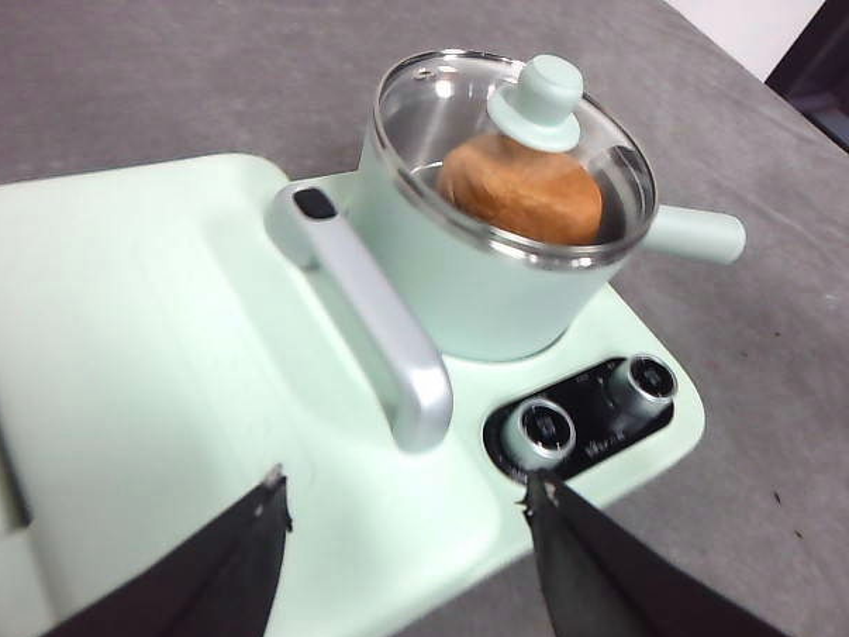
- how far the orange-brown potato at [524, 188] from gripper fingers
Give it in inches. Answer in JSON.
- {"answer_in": 9.4}
